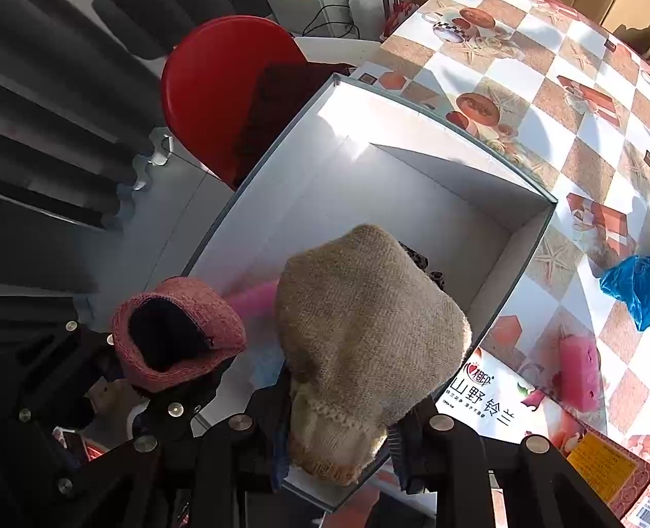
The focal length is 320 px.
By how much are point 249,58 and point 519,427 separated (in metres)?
0.701

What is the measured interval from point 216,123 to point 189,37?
7.59 inches

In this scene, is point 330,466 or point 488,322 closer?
point 330,466

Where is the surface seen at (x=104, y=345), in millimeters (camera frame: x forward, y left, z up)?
(124, 108, -38)

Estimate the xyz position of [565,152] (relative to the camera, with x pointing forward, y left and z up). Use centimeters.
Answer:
(27.1, -27.0, 13.2)

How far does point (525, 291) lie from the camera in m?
0.268

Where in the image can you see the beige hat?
(369,336)

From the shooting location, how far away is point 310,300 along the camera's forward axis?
9.4cm

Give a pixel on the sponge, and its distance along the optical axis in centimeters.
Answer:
[251, 299], 28.1 centimeters

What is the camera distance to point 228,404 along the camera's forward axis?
264 mm

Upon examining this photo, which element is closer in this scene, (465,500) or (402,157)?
(465,500)

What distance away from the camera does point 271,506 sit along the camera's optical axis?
1.053 ft

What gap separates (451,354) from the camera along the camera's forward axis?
3.30 inches

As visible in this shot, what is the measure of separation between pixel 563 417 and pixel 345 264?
0.249m

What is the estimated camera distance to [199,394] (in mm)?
128

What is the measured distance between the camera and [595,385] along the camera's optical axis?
0.197 m

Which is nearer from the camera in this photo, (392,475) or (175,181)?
(392,475)

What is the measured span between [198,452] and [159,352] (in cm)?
6.3

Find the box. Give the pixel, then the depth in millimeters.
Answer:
(441, 175), 283 millimeters

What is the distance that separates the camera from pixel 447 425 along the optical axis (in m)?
0.071
